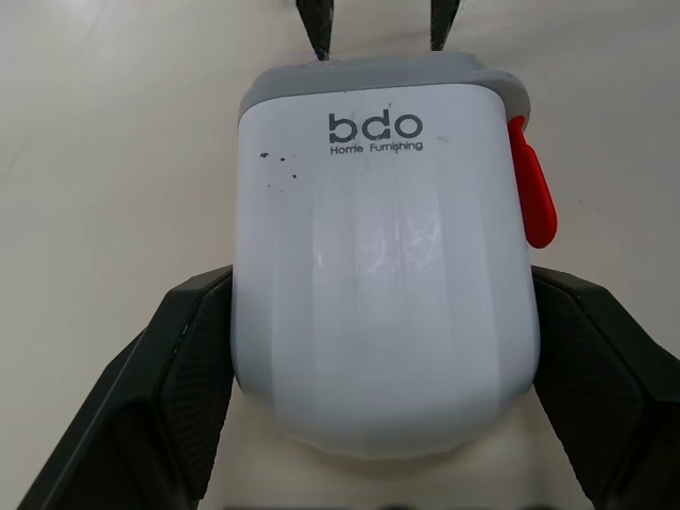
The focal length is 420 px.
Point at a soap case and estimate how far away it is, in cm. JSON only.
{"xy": [383, 267], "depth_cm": 7.6}
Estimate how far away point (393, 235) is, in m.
0.078
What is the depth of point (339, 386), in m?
0.071
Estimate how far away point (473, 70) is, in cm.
9.3
